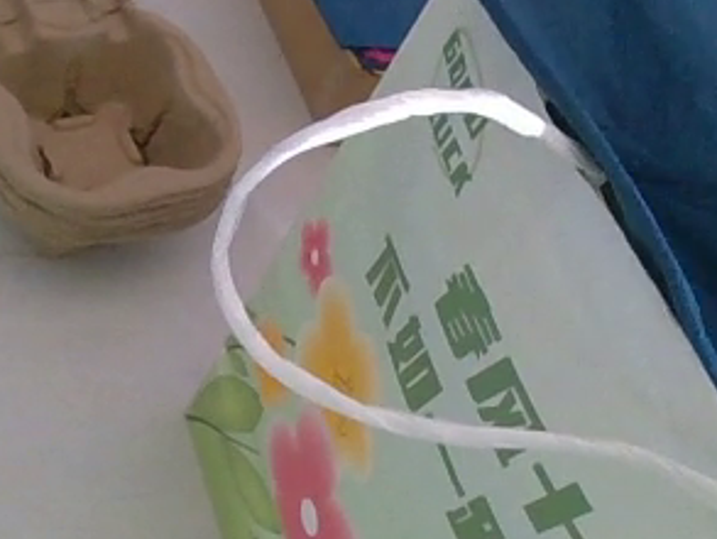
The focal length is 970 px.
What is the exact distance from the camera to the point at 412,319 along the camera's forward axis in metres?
0.233

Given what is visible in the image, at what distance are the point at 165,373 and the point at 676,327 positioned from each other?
0.287m

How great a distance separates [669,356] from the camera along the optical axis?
16.4 cm

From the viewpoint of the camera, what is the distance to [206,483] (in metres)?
0.392

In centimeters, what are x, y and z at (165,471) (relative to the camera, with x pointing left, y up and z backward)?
(7.8, -8.2, -39.0)

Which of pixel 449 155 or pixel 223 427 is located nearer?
pixel 449 155

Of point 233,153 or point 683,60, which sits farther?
point 233,153

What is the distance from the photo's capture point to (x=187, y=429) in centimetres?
40.4

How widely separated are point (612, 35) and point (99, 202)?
225 mm

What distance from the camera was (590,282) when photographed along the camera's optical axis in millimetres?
177

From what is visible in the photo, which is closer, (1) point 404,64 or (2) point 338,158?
(1) point 404,64

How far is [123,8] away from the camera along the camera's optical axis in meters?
0.431

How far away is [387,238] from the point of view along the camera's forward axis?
0.242m

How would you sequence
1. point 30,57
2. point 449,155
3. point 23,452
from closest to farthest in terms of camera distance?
point 449,155 < point 23,452 < point 30,57

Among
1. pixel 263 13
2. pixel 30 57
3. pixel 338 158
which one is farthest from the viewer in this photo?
pixel 263 13

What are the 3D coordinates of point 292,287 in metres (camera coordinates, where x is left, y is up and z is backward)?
(0.021, -0.006, -0.301)

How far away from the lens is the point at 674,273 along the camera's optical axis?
0.164 m

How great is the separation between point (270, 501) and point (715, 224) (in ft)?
0.633

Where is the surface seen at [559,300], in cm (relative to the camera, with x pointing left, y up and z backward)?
(-3.8, -0.6, -18.5)

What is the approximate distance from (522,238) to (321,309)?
0.101m

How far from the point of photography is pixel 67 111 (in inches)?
16.96

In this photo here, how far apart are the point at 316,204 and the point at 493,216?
0.089 m
